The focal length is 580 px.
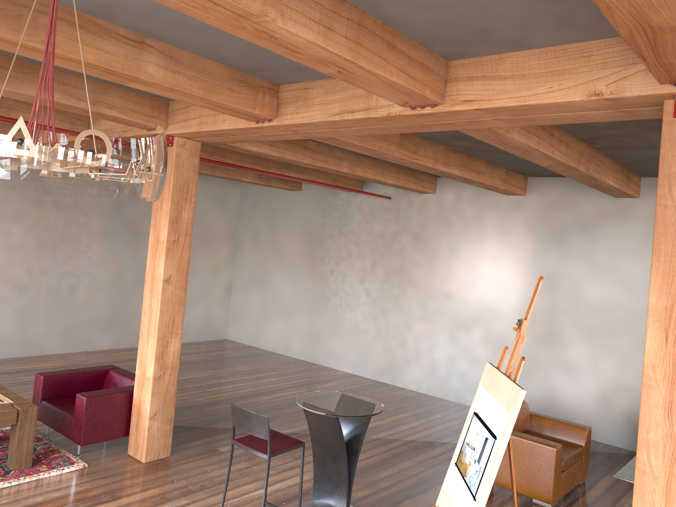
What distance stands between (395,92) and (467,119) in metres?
0.59

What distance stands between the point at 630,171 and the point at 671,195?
454 cm

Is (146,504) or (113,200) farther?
(113,200)

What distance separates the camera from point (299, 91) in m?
4.38

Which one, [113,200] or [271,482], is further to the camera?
[113,200]

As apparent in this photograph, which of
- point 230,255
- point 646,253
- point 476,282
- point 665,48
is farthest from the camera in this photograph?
point 230,255

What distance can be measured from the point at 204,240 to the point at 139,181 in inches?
395

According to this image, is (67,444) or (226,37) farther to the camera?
(67,444)

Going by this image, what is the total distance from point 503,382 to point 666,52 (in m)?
1.87

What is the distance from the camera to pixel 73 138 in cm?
160

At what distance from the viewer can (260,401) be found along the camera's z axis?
7832 millimetres

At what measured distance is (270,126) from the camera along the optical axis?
459cm

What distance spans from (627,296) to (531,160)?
3192 mm

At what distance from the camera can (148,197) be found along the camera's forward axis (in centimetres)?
187

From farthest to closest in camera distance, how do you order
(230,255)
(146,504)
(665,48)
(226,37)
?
1. (230,255)
2. (146,504)
3. (226,37)
4. (665,48)

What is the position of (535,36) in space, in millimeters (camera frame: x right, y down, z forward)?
(1031, -990, 3049)

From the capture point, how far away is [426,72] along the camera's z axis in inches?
134

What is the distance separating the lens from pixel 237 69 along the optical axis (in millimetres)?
4188

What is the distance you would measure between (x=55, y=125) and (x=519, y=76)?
8.28ft

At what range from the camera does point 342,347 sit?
10.2m

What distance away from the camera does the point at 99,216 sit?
9.89 meters

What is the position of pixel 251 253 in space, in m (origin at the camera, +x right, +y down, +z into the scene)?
(-1.77, 0.54, 11.90)

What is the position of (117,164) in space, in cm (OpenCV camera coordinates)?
(-64, -18, 170)
